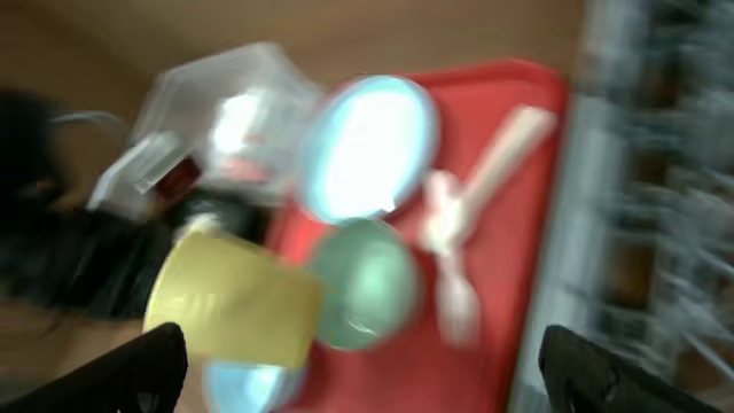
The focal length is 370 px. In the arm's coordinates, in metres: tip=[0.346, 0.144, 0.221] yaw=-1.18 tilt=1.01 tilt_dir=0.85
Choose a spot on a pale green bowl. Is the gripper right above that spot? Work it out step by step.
Pale green bowl: at (362, 264)
Where the gripper would land: (544, 365)
Gap right in the image ≈ -0.152 m
Gap up in the image ≈ 0.096 m
Image right, in the arm's axes = (cos(yaw), sin(yaw)) = (cos(-1.18), sin(-1.18)) = (0.381, -0.925)
Image up, in the arm's axes = (-sin(yaw), cos(yaw)) = (0.925, 0.381)
Move = gap right · image right + gap up · image up = -0.152 · (0.381, -0.925) + 0.096 · (0.925, 0.381) = (0.031, 0.177) m
Goal = tip + move = (0.346, 0.144) + (0.031, 0.177) = (0.377, 0.321) m
Distance to move = √(0.031² + 0.177²) = 0.180 m
Lined up (within 0.02 m)? 0.180 ≥ 0.02, so no
